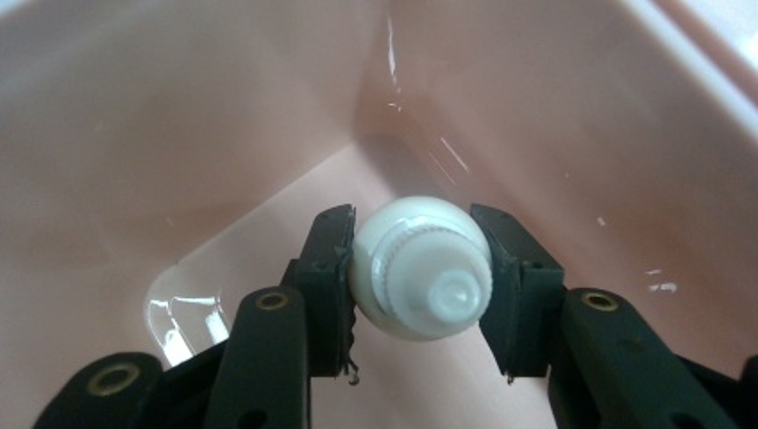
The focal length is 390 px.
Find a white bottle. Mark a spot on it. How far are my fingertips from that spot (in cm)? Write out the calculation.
Where the fingertips would meet: pixel (409, 236), depth ≈ 11.2 cm
White bottle: pixel (421, 267), depth ≈ 7.6 cm
Ahead = object depth − fingertip depth = 7.6 − 11.2 = -3.6 cm
Right of the fingertips ≈ -0.1 cm
Down from the fingertips ≈ 0.4 cm
Straight-line distance = √(ahead² + right² + down²) = √((-3.6)² + (-0.1)² + 0.4²) = 3.6 cm
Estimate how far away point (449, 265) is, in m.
0.075
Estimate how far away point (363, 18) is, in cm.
11.5
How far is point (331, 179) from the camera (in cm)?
18.0
